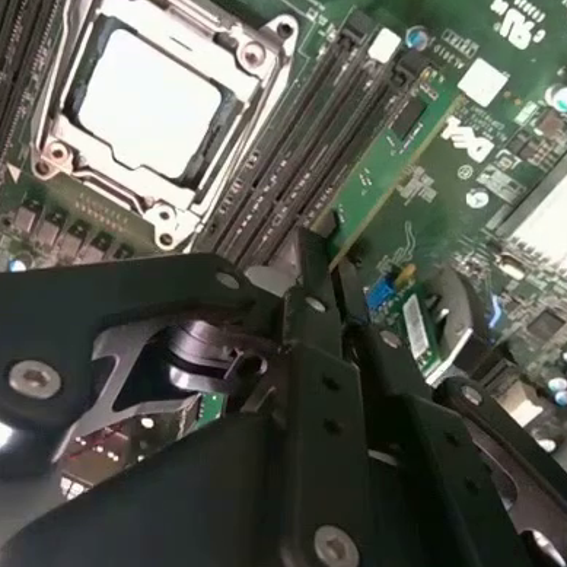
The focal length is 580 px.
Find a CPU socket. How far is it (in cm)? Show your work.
Position in the image: (161, 91)
Edge pixels: (54, 63), (252, 142)
Size in the image = √((252 − 54)² + (142 − 63)²) = 213 px
Real size ≈ 7.6 cm
Distance = focal length × real size / size in the image = 580 × 7.6 / 213 = 20.7 cm
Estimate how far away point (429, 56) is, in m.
0.196
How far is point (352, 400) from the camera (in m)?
0.094
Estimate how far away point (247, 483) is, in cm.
7.7
